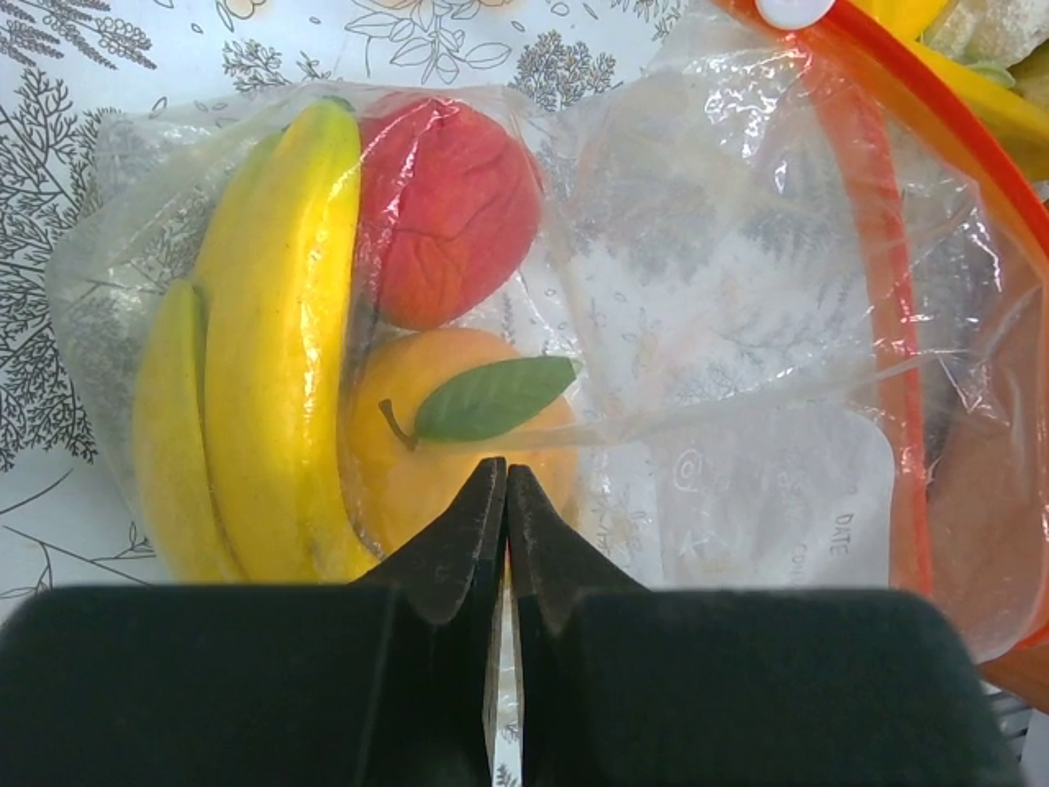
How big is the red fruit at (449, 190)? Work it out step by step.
Real size ≈ 6.0 cm
Edges: (444, 321), (453, 100)
Size in the image = √((453 - 444)² + (321 - 100)²) = 221 px
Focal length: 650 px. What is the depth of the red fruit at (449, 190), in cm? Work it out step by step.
Distance from the camera = focal length · real size / size in the image = 650 · 6.0 / 221 = 17.6 cm
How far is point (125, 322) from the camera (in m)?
0.188
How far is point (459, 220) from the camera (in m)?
0.176
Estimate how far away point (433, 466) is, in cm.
17.4
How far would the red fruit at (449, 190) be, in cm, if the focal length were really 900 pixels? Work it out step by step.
Distance from the camera = focal length · real size / size in the image = 900 · 6.0 / 221 = 24.4 cm
